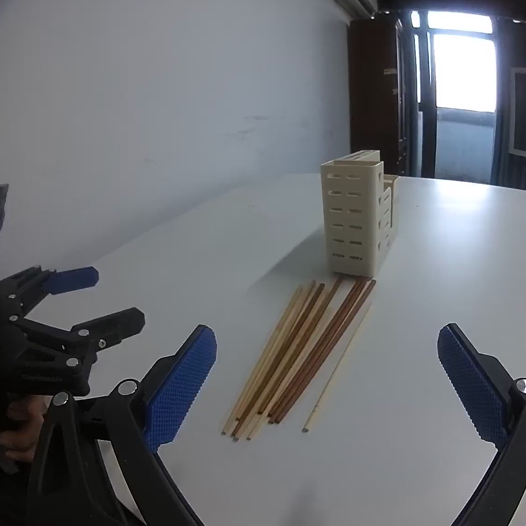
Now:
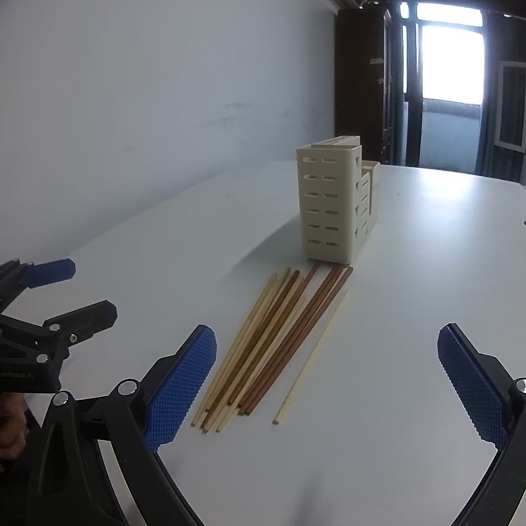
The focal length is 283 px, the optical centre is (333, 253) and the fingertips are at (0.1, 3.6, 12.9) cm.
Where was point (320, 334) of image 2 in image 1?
[346, 345]
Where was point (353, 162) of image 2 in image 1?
[376, 178]
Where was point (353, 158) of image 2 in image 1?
[376, 174]
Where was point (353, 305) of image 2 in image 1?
[377, 318]
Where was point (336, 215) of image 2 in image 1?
[360, 230]
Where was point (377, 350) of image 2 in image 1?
[403, 361]
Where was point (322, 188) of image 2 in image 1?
[346, 204]
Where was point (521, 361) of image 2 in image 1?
out of view
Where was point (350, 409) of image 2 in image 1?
[379, 418]
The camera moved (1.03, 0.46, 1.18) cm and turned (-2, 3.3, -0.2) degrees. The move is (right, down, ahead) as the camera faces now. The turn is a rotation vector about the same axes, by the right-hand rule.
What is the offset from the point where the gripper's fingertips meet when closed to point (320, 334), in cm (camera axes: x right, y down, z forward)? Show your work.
Match in image 1: (346, 345)
Lens distortion: small
With the camera's turn undone = (346, 345) rotated by (2, -3.3, 0.2) degrees = (329, 334)
Disparity in x = 329 − 320 = 9 px, too small to triangulate
Estimated depth ≈ 28.2 cm
Right of the camera ≈ -1.4 cm
Down from the camera ≈ 8.2 cm
Offset = (right, down, depth) − fingertips = (-1.4, 8.2, 28.2) − (0.1, 3.6, 12.9) = (-1.5, 4.6, 15.3) cm
If I closed now, would that point be between the fingertips? no
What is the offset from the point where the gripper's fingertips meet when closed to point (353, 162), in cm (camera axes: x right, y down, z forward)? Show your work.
Match in image 1: (376, 178)
Lens distortion: small
With the camera's turn undone = (376, 178) rotated by (2, -3.3, 0.2) degrees = (360, 168)
Disparity in x = 360 − 353 = 7 px, too small to triangulate
Estimated depth ≈ 34.2 cm
Right of the camera ≈ 2.5 cm
Down from the camera ≈ -11.5 cm
Offset = (right, down, depth) − fingertips = (2.5, -11.5, 34.2) − (0.1, 3.6, 12.9) = (2.4, -15.1, 21.3) cm
If I closed now, would that point be between the fingertips? no
